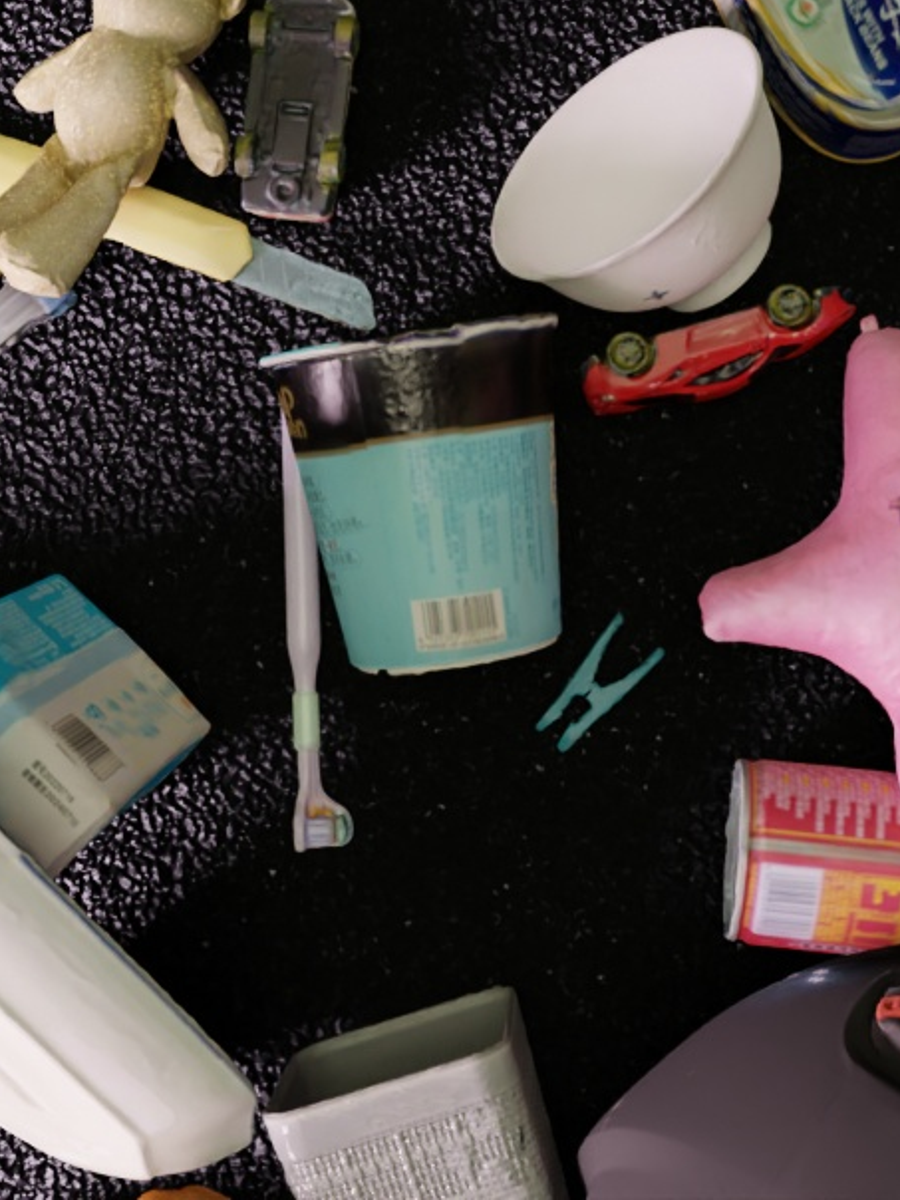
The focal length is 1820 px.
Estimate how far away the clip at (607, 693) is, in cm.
69.6
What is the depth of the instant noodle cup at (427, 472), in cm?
66.8
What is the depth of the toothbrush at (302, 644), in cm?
70.6
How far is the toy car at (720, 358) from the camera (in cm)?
68.3
